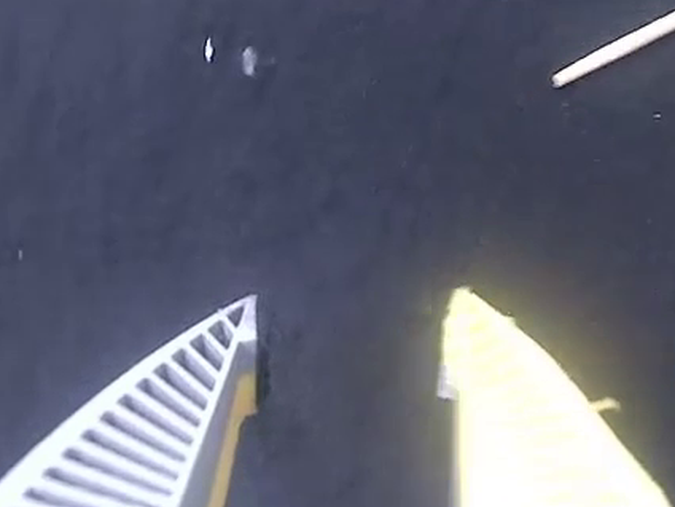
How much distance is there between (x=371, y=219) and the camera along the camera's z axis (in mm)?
221

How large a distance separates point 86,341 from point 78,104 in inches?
3.44

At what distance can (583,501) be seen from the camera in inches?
3.32

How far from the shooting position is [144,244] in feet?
0.731

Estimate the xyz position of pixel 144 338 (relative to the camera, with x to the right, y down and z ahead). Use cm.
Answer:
(-5.5, 2.4, 20.9)

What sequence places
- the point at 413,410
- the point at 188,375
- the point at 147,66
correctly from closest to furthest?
the point at 188,375 < the point at 413,410 < the point at 147,66

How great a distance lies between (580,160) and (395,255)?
0.067 m

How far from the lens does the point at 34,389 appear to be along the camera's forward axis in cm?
20.5

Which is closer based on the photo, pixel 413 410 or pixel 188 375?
pixel 188 375

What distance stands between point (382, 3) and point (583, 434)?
20.1 centimetres

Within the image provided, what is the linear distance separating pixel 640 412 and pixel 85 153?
0.184m

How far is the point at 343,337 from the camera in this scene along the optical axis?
20.5 cm

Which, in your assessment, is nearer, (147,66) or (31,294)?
(31,294)

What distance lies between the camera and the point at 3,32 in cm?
26.6

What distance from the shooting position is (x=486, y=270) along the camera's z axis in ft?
0.694

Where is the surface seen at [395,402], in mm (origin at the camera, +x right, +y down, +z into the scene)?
(15, 39, 196)

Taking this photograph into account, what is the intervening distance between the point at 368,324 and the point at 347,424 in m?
0.028

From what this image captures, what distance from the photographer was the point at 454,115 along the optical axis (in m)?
0.236

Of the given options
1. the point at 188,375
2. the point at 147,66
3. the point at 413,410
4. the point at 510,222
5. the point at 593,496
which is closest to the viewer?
the point at 593,496

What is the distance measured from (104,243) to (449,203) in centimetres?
10.7

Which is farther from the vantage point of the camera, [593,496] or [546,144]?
[546,144]

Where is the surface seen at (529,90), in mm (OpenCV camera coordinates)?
(64, -55, 239)

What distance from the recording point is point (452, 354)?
0.116 m
